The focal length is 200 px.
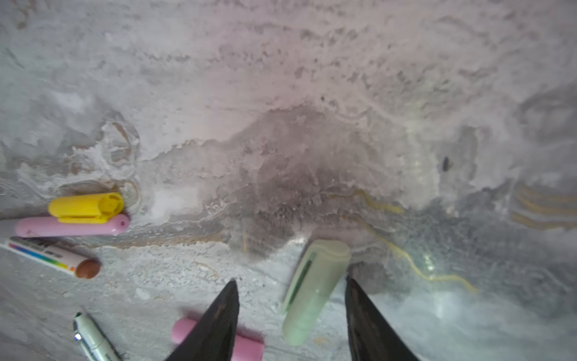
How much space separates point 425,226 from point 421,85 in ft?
0.16

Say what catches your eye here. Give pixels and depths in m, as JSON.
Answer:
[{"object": "yellow cap", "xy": [83, 206], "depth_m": 0.104}, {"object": "pale sage cap", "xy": [315, 287], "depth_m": 0.091}, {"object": "pink pen", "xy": [68, 225], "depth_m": 0.115}]

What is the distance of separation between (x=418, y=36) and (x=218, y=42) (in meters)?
0.07

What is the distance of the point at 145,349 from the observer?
163mm

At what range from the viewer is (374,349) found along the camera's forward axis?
0.06 metres

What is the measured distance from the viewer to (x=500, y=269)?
0.254ft

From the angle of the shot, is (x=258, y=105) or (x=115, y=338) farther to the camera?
(x=115, y=338)

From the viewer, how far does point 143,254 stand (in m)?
0.12

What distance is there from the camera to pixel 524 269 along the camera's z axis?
75 millimetres

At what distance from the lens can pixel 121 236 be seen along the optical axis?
0.12 metres

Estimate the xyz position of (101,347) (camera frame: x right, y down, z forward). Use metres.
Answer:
(-0.156, 0.132, 0.167)

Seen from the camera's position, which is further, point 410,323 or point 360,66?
point 410,323

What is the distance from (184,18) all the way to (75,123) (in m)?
0.08

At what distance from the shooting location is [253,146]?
0.273 feet

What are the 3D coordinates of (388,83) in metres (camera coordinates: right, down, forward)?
(0.032, -0.028, 0.065)

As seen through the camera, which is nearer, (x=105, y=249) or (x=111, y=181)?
(x=111, y=181)

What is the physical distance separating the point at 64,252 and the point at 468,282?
0.752ft

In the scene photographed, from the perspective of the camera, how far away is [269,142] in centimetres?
8.1
